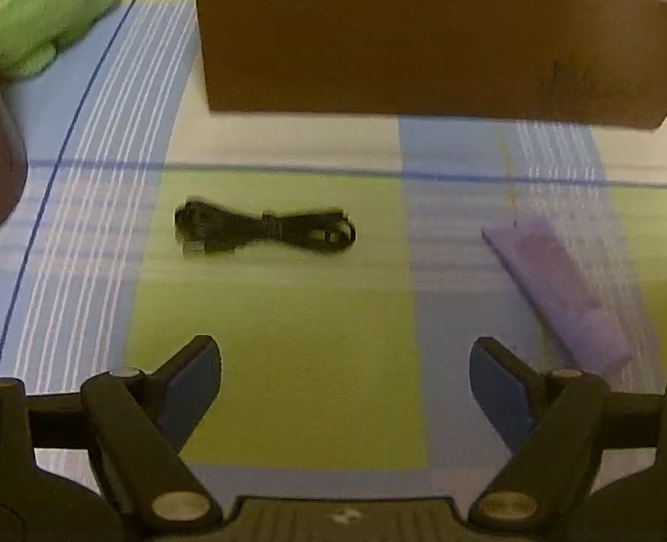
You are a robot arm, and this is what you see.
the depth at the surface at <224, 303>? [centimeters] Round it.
29 centimeters
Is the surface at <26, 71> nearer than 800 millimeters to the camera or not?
Yes
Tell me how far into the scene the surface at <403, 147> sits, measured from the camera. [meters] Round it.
0.35 meters
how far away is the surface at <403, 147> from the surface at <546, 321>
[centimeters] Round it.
14 centimeters
